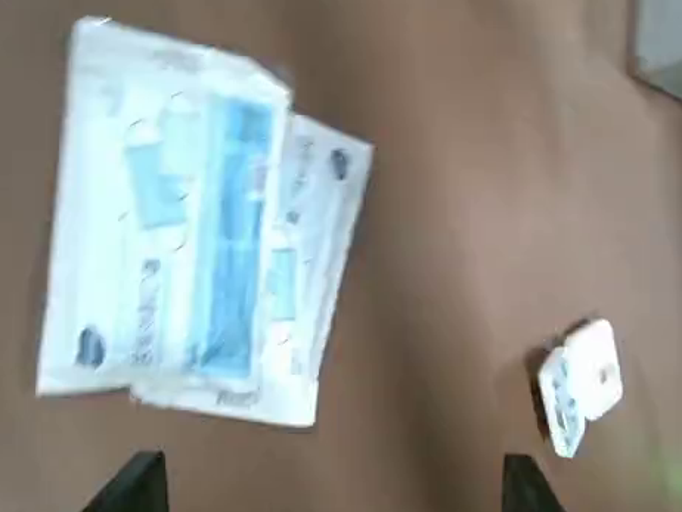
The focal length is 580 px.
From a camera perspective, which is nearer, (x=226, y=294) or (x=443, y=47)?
(x=226, y=294)

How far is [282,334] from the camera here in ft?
1.49

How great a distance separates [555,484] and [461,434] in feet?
0.58

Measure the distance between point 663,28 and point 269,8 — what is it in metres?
0.52

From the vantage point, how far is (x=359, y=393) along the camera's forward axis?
507 millimetres

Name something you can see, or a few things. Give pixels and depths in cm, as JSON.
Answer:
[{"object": "box", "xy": [580, 384], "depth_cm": 64.4}]

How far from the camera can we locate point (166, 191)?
40.5 centimetres

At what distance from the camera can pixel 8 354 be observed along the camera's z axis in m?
0.37

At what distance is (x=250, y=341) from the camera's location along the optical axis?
43.1 cm

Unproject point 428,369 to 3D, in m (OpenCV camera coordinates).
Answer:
(0.086, 0.111, 0.551)

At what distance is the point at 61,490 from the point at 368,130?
1.195ft

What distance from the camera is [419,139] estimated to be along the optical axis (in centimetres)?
54.3

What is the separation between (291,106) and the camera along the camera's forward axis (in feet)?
1.55

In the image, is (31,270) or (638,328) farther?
(638,328)

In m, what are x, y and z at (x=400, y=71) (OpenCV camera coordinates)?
(0.055, -0.170, 0.531)

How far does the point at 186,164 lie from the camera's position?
1.350ft

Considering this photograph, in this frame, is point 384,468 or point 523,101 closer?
point 384,468

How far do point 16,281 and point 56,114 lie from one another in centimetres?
11.1
